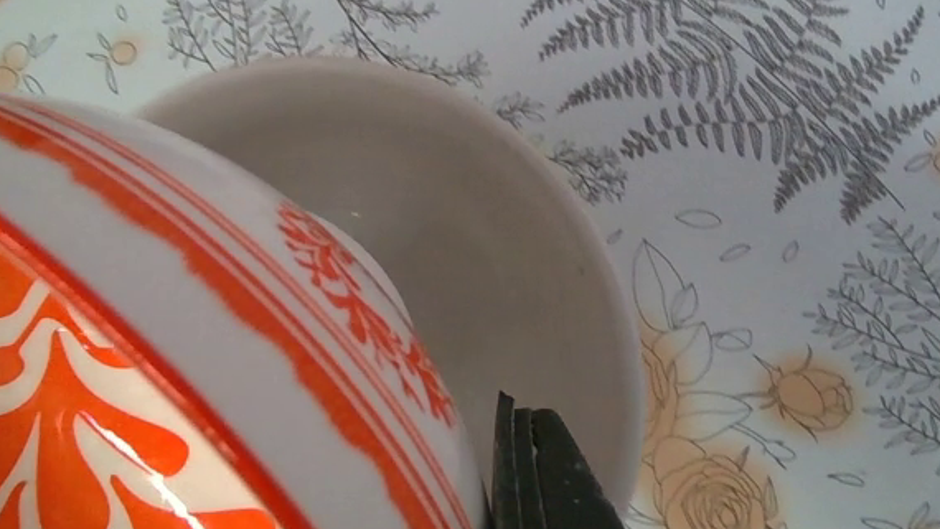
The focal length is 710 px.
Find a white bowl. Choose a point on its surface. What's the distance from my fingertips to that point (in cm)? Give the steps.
Where the fingertips would meet: pixel (447, 469), depth ~ 9.5 cm
White bowl: pixel (380, 149), depth ~ 12.9 cm
Forward = object depth - fingertip depth = 12.9 - 9.5 = 3.4 cm
Right of the fingertips ~ -1.2 cm
Down from the fingertips ~ -4.6 cm
Straight-line distance = sqrt(forward**2 + right**2 + down**2) = sqrt(3.4**2 + (-1.2)**2 + (-4.6)**2) = 5.8 cm
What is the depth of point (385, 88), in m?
0.120
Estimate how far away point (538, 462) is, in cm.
7.5
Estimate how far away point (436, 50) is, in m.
0.219
